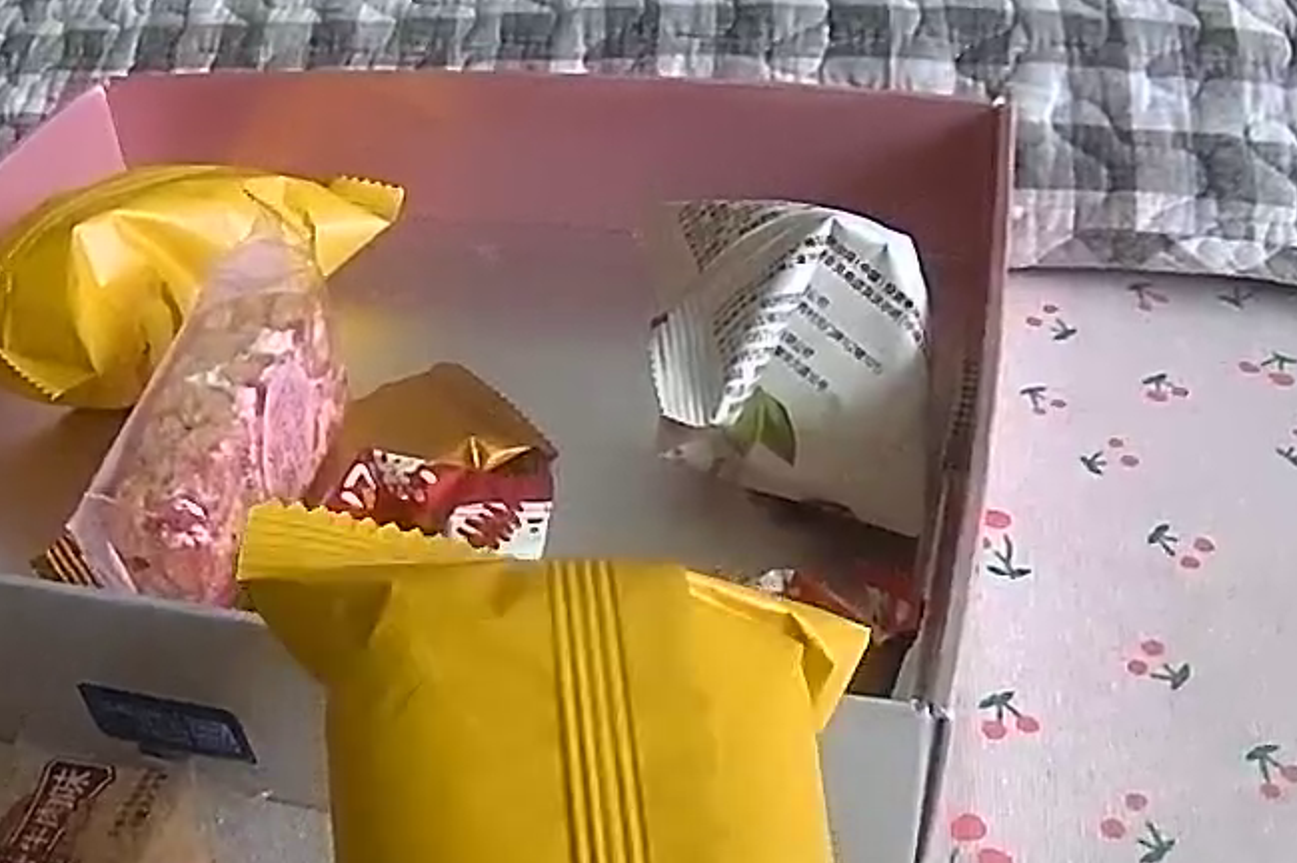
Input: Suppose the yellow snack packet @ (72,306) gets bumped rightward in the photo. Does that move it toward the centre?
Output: Yes
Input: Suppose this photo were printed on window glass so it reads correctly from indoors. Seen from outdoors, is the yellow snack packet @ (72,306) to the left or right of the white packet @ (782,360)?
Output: Right
